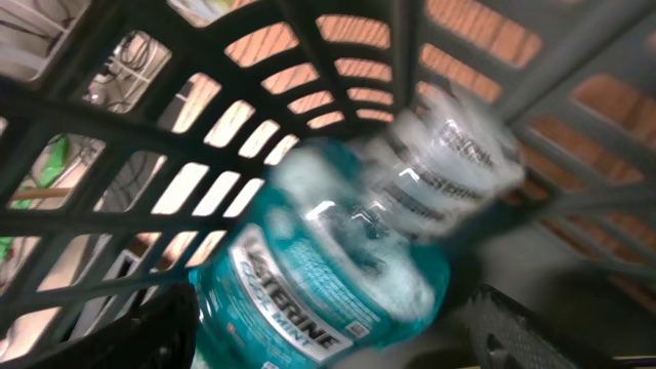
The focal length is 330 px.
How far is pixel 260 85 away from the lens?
4.80 inches

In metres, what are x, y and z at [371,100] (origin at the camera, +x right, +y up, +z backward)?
(0.018, 0.037, -0.148)

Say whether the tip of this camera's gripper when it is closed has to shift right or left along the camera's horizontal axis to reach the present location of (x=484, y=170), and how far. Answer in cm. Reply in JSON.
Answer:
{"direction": "right", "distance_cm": 4.7}

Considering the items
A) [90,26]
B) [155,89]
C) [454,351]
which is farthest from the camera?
[454,351]

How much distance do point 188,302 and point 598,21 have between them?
10.9 centimetres

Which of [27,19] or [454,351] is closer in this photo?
[454,351]

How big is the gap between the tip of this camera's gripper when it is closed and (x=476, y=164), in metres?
0.06

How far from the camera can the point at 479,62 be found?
7.4 cm

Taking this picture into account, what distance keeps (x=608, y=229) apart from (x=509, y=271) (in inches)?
2.71

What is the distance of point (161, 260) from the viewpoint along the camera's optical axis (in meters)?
0.16

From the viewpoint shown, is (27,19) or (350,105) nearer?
(350,105)

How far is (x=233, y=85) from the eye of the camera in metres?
0.11

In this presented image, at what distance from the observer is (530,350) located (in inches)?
2.61

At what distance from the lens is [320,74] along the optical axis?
0.13 metres

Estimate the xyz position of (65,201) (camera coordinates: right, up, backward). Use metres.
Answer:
(-0.078, -0.005, -0.097)

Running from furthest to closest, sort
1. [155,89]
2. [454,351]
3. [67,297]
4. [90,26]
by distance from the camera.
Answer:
[454,351]
[67,297]
[155,89]
[90,26]

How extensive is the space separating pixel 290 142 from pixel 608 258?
0.471 ft

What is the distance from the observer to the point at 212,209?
0.16m

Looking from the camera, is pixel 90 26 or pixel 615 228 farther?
pixel 615 228

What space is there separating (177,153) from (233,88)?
1.19 inches

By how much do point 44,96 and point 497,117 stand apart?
0.11 metres

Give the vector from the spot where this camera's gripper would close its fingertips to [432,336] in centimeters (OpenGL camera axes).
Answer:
(5.2, -4.3, -7.1)

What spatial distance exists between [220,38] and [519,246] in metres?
0.16

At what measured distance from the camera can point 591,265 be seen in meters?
0.14

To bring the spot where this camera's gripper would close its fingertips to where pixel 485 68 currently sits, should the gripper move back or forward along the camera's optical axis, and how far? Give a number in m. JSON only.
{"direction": "back", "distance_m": 0.020}

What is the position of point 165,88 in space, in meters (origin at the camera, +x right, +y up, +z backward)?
(-0.047, 0.028, -0.095)

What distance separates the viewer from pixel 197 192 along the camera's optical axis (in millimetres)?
142
